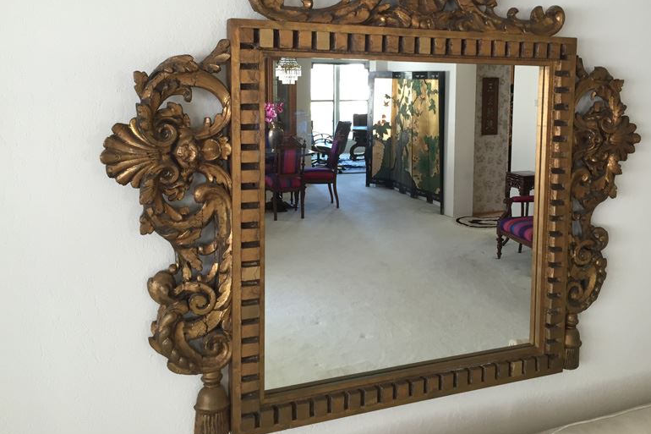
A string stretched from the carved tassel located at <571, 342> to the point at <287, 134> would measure 103 centimetres.
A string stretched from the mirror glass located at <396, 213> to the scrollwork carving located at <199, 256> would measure 56 centimetres.
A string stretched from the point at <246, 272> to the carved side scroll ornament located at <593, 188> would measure 102 centimetres.
